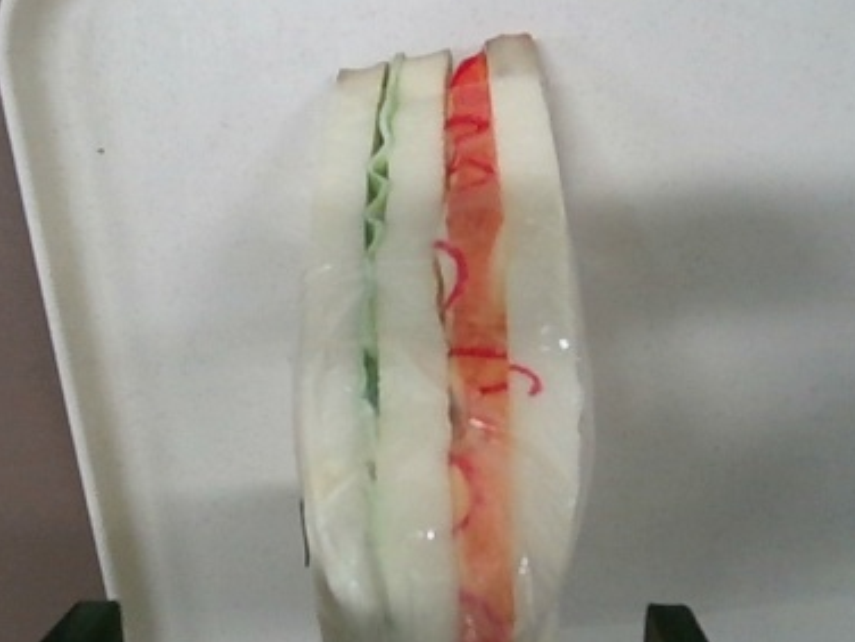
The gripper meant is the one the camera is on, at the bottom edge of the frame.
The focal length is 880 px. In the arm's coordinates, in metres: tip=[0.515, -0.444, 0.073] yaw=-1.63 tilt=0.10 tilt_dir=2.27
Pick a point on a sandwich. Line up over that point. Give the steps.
Sandwich: at (446, 410)
Going straight down, the gripper lands at: (390, 615)
Error right in the image ≈ 0.012 m
Error up in the image ≈ 0.040 m
Image right, in the arm's axes = (cos(yaw), sin(yaw)) = (cos(-1.63), sin(-1.63)) = (-0.059, -0.998)
Image up, in the arm's axes = (-sin(yaw), cos(yaw)) = (0.998, -0.059)
Move = error right × image right + error up × image up = 0.012 × (-0.059, -0.998) + 0.040 × (0.998, -0.059) = (0.039, -0.014) m
Target = tip + move = (0.515, -0.444) + (0.039, -0.014) = (0.554, -0.458) m
Distance to move = √(0.039² + (-0.014)²) = 0.041 m
Lined up to begin with (within 0.02 m)? 0.041 ≥ 0.02, so no
